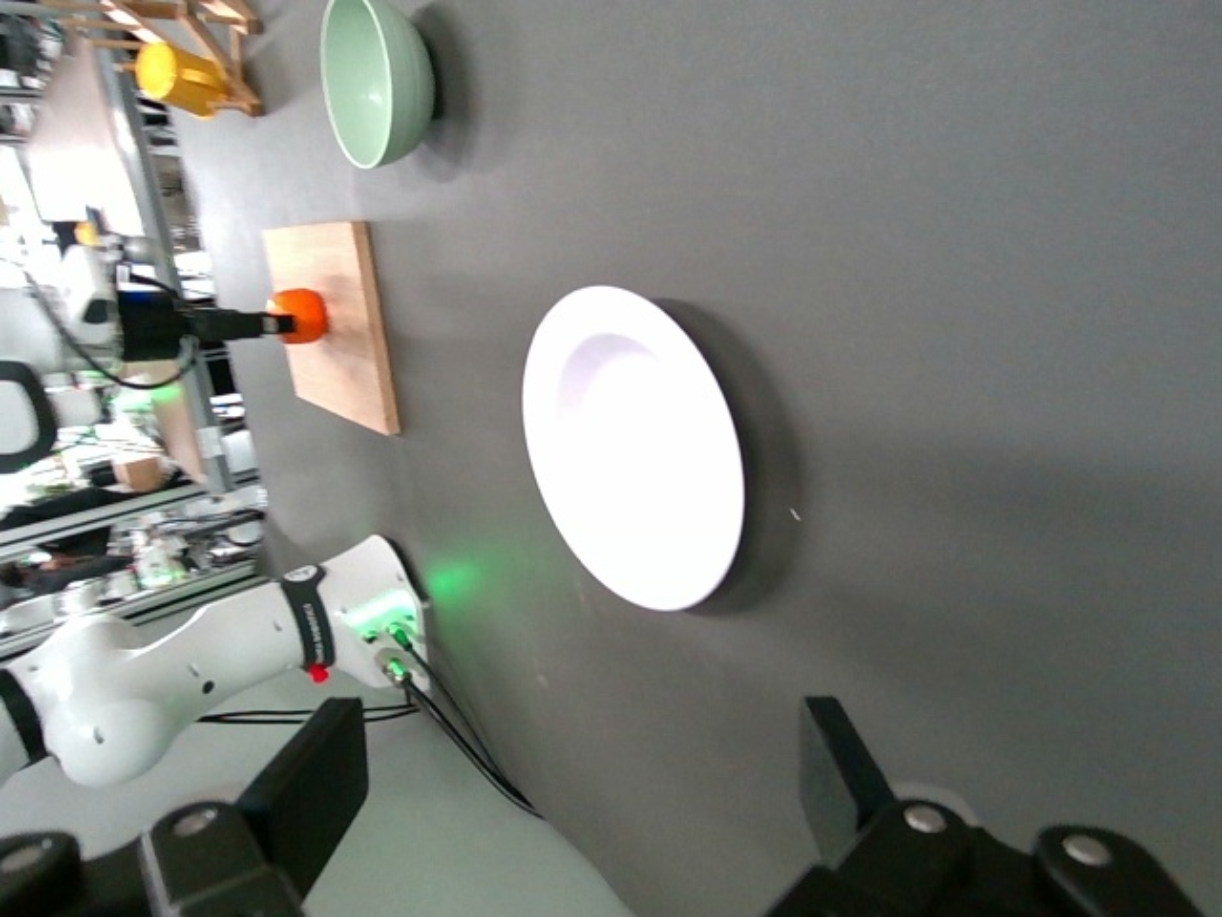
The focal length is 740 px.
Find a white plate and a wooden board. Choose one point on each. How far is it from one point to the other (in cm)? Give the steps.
White plate: pixel (625, 415), depth ≈ 51.1 cm
Wooden board: pixel (340, 371), depth ≈ 91.7 cm
Difference across the image ≈ 35.8 cm
Depth difference = 91.7 − 51.1 = 40.6 cm
Total distance = √(difference across the image² + depth difference²) = √(35.8² + 40.6²) = 54.1 cm
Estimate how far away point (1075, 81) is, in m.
0.272
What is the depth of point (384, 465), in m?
0.915
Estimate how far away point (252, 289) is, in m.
1.167
